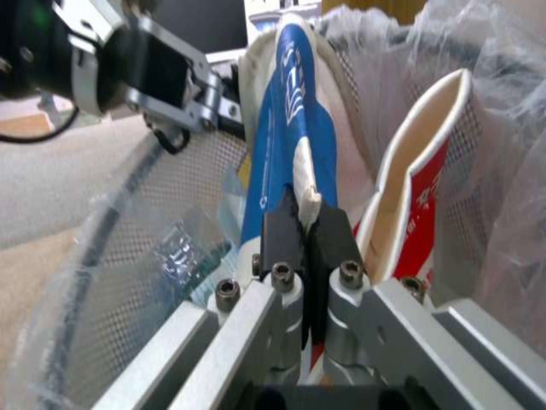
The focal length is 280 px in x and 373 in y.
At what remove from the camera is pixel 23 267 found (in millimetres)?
884
